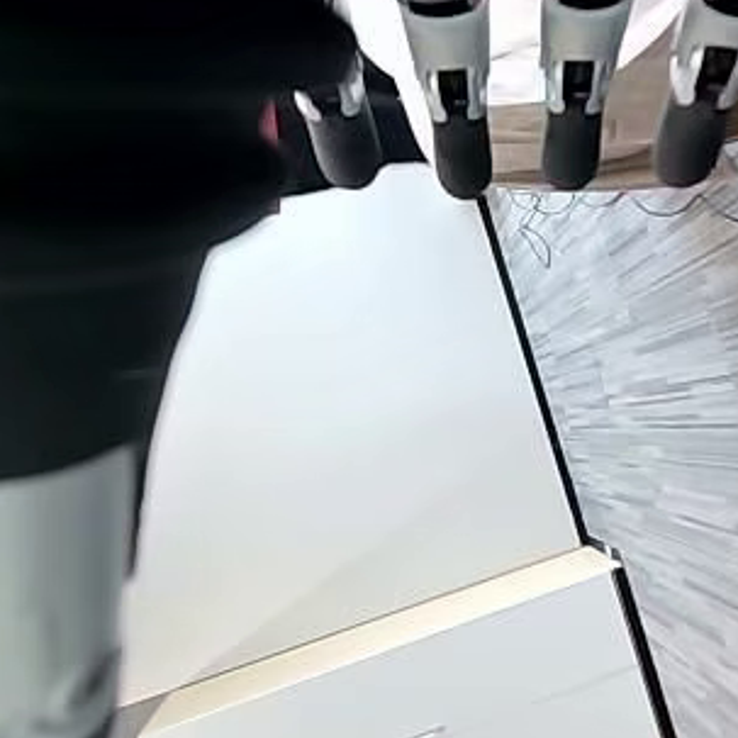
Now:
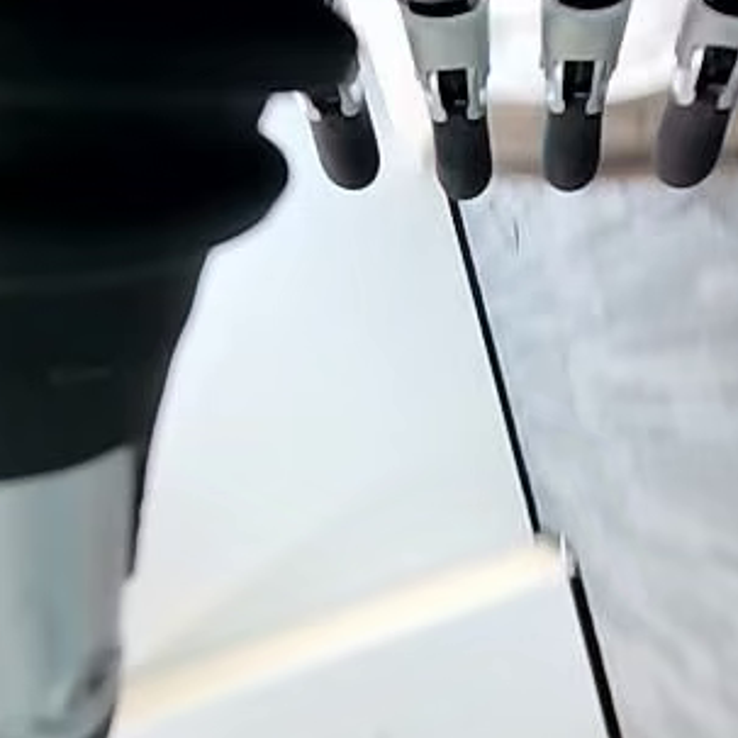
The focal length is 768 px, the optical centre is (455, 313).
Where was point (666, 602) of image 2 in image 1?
[701, 585]
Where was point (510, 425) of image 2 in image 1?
[552, 436]
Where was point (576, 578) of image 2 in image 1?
[619, 570]
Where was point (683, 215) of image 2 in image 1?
[687, 219]
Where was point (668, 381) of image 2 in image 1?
[687, 372]
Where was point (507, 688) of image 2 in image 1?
[558, 678]
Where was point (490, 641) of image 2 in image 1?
[540, 634]
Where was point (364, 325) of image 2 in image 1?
[410, 345]
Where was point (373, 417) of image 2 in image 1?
[422, 431]
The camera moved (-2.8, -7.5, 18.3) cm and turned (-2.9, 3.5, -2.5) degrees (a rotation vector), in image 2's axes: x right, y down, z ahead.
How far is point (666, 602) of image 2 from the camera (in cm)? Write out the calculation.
Match in image 1: (701, 585)
Lens distortion: small
With the camera's turn undone = (701, 585) rotated by (2.9, -3.5, 2.5) degrees = (636, 547)
Shift in y = 547 − 602 = -55 px
Pixels from centre = 547 − 313 = 234 px
Depth = (focal length × move down − pixels from centre × move ahead) ÷ shift = (768 × (-7.5) − 234 × 18.3) ÷ (-55) = (-5760 − 4282.2) ÷ (-55) = -10042.2 ÷ (-55) = 182.6 cm
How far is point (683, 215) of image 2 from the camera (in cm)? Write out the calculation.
Match in image 1: (687, 219)
Lens distortion: small
With the camera's turn undone = (687, 219) rotated by (2.9, -3.5, 2.5) degrees = (643, 190)
Shift in x = 643 − 683 = -40 px
Pixels from centre = 643 − 455 = 188 px
Depth = (focal length × move right − pixels from centre × move ahead) ÷ shift = (768 × (-2.8) − 188 × 18.3) ÷ (-40) = (-2150.4 − 3440.4) ÷ (-40) = -5590.8 ÷ (-40) = 139.8 cm
